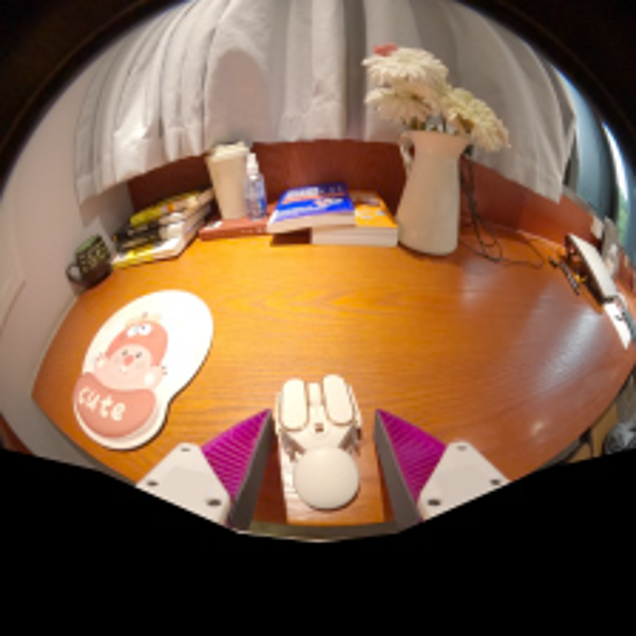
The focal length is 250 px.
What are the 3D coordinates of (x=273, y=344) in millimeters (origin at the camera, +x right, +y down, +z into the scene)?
(-47, 29, 261)

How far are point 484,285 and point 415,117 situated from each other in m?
0.28

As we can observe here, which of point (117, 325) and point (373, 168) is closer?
point (117, 325)

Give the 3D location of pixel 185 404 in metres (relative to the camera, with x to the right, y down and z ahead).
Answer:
(-0.130, 0.086, 0.207)

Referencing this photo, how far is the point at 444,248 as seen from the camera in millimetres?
380

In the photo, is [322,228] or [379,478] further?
[322,228]

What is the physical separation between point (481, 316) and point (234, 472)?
0.33 m

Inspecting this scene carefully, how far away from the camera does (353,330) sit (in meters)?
0.27

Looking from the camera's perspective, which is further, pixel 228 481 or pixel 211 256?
pixel 211 256

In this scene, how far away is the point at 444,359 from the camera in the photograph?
0.783ft

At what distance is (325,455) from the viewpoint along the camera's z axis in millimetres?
147

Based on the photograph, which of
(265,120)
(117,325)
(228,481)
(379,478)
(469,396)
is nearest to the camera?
(228,481)

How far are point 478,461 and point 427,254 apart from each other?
38.4cm

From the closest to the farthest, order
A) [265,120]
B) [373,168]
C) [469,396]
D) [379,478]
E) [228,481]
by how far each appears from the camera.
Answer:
[228,481], [379,478], [469,396], [265,120], [373,168]

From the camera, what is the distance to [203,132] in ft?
1.01

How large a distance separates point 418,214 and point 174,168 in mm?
590

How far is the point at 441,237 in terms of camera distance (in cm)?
37.0

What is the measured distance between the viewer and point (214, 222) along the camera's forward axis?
46.8 cm

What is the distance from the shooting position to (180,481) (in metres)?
0.07

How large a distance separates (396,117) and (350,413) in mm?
379

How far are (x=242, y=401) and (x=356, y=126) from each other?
1.618 ft

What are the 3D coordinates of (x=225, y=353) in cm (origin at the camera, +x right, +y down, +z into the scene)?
(-10.0, 3.9, 25.3)

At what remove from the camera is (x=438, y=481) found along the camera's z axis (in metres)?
0.07
